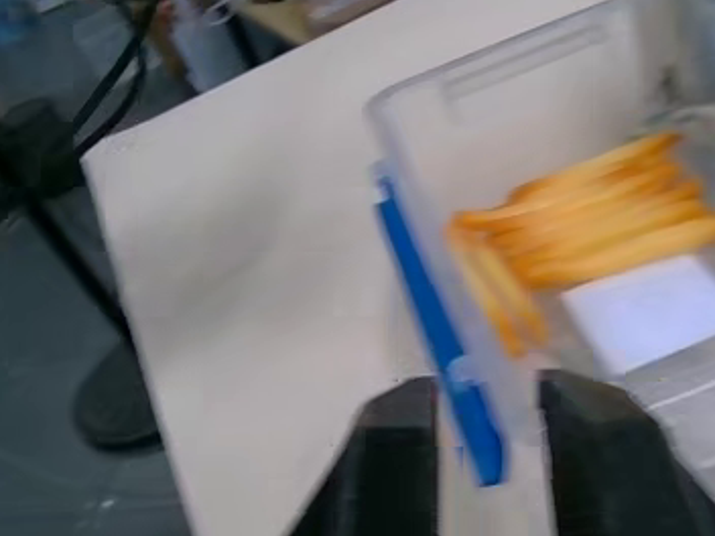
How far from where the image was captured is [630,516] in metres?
0.064

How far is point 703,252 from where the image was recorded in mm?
293

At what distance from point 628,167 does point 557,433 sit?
0.277m

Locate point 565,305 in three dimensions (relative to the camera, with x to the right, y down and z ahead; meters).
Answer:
(0.078, 0.014, 0.294)

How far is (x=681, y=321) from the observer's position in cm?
26.8

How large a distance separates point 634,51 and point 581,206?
8.1 centimetres

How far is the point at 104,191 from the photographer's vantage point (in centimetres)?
63.2

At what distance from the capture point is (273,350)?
0.392 metres

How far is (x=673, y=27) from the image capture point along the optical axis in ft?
1.124

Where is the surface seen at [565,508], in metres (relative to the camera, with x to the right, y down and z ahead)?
(0.020, 0.024, 0.075)

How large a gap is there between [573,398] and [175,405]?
12.83 inches

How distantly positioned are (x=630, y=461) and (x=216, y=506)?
0.271 m

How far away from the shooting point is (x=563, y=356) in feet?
0.900

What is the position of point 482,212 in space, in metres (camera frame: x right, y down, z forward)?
(0.052, -0.023, 0.330)

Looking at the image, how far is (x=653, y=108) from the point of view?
35.8cm

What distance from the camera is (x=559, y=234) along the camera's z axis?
1.034 ft
